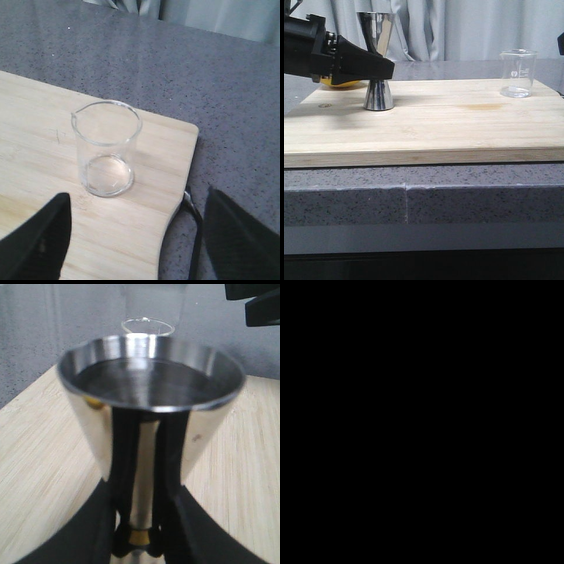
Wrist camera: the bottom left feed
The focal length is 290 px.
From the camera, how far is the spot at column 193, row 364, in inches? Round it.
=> 4 in
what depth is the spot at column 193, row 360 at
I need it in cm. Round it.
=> 10 cm
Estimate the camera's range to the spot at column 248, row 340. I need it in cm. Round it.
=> 48 cm
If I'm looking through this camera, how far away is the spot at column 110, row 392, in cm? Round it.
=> 10 cm
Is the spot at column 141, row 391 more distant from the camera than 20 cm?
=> No
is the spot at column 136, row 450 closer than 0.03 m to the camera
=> No
